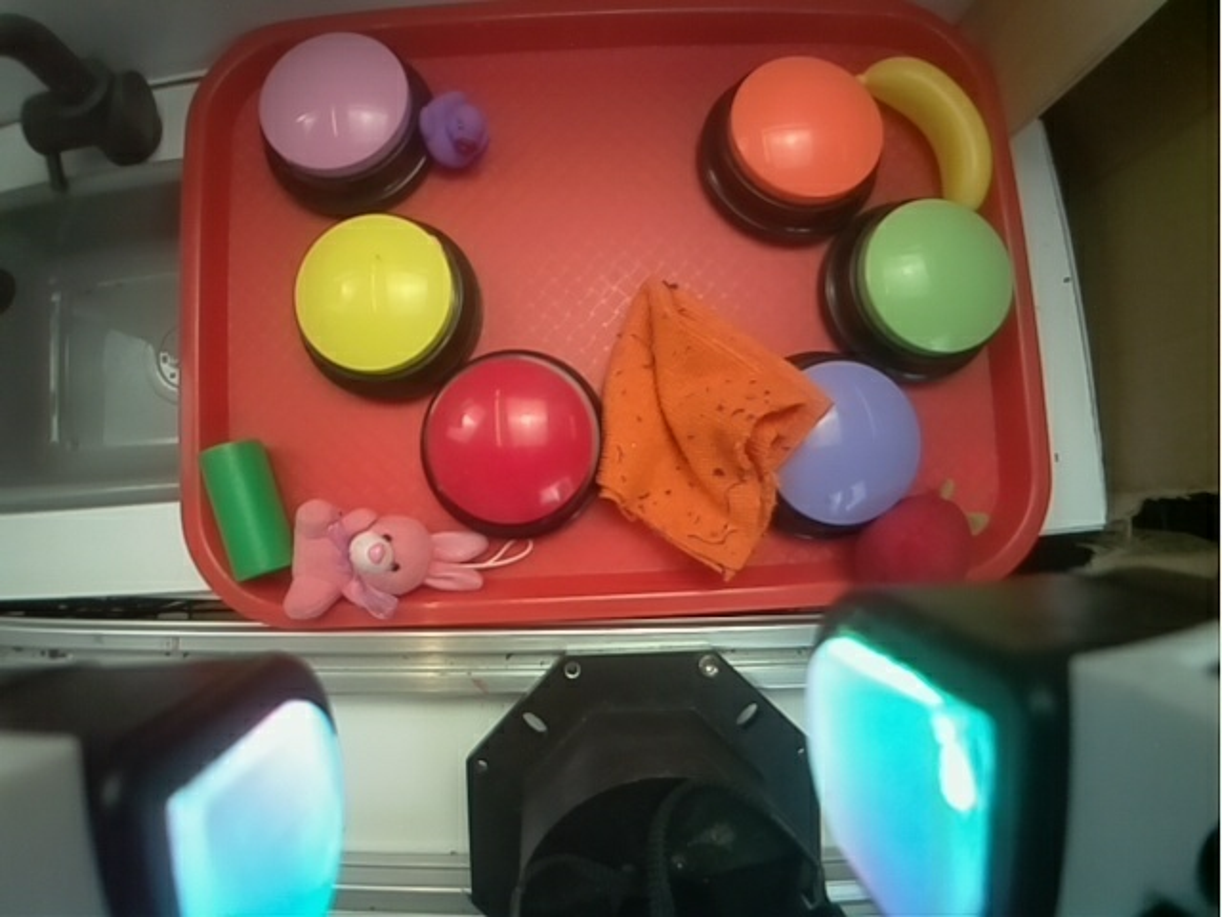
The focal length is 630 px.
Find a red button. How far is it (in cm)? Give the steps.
Location: (510, 440)
Edges: (511, 352), (511, 535)
Apparent size = 535 - 352 = 183 px
Physical size: about 8.0 cm
Distance = focal length * physical size / apparent size = 630 * 8.0 / 183 = 27.5 cm
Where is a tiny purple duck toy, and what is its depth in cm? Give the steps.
Location: (453, 130)
Edges: (441, 95), (468, 166)
Apparent size = sqrt((468 - 441)^2 + (166 - 95)^2) = 76 px
Physical size: about 3.3 cm
Distance = focal length * physical size / apparent size = 630 * 3.3 / 76 = 27.4 cm
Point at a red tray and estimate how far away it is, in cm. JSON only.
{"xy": [575, 191], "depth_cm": 30.8}
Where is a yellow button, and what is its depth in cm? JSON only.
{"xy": [379, 295], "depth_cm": 27.0}
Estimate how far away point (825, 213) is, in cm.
28.6
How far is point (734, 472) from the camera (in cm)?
26.6
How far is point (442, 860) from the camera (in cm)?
28.5
